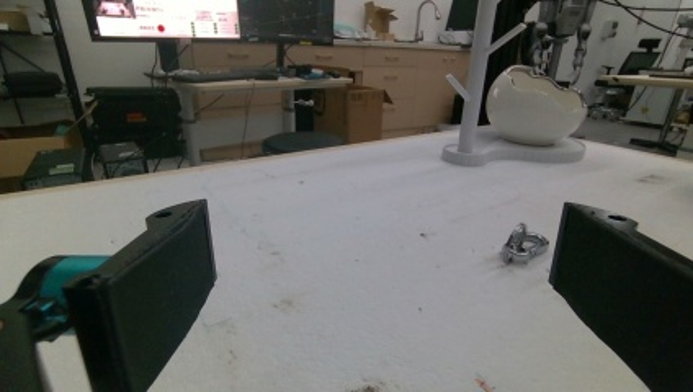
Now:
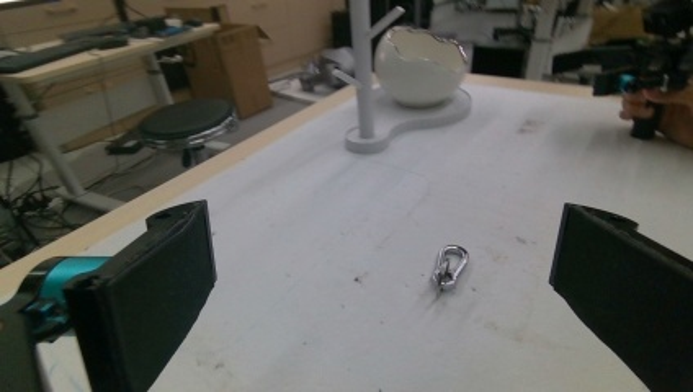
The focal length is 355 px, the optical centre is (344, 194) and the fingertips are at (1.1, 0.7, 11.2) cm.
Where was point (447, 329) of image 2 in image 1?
[508, 288]
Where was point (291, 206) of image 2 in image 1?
[376, 181]
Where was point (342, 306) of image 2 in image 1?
[401, 247]
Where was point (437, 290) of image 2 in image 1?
[505, 260]
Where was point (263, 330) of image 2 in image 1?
[322, 243]
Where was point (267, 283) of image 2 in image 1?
[336, 218]
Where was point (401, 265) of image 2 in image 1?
[471, 236]
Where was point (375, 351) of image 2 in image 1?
[424, 282]
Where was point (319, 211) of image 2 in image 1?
[401, 188]
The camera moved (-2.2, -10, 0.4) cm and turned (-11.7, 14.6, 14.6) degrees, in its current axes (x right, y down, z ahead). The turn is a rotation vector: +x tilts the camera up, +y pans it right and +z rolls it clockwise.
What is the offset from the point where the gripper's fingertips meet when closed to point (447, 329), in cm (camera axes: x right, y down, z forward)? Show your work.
Match in image 1: (508, 288)
Lens distortion: small
With the camera's turn undone = (508, 288) rotated by (11.7, -14.6, -14.6) degrees = (414, 181)
Shift in y = 181 - 329 = -148 px
Pixels from centre = 181 - 194 = -13 px
Depth = (focal length * move down - pixels from centre * move ahead) / shift = (355 * (-10) - (-13) * 0.4) / (-148) = (-3550 - (-5.2)) / (-148) = -3544.8 / (-148) = 24.0 cm
Right of the camera = (x - centre x) * depth / focal length = (447 - 344) * 24.0 / 355 = 7.0 cm
Down from the camera = (y - centre y) * depth / focal length = (329 - 194) * 24.0 / 355 = 9.1 cm
From the fingertips = (right, down, depth) - fingertips = (7.0, 9.1, 24.0) - (1.1, 0.7, 11.2) = (5.9, 8.4, 12.8) cm
If I closed now, would that point be between the fingertips? no
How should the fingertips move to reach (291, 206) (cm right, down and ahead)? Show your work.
Match in image 1: (376, 181)
Lens distortion: small
With the camera's turn undone = (376, 181) rotated by (11.7, -14.6, -14.6) degrees = (271, 110)
Shift in y = 110 - 206 = -96 px
Pixels from centre = 110 - 194 = -84 px
Depth = (focal length * move down - pixels from centre * move ahead) / shift = (355 * (-10) - (-84) * 0.4) / (-96) = (-3550 - (-33.6)) / (-96) = -3516.4 / (-96) = 36.6 cm
Right of the camera = (x - centre x) * depth / focal length = (291 - 344) * 36.6 / 355 = -5.5 cm
Down from the camera = (y - centre y) * depth / focal length = (206 - 194) * 36.6 / 355 = 1.2 cm
From the fingertips = (right, down, depth) - fingertips = (-5.5, 1.2, 36.6) - (1.1, 0.7, 11.2) = (-6.6, 0.5, 25.4) cm
If I closed now, would that point be between the fingertips? no
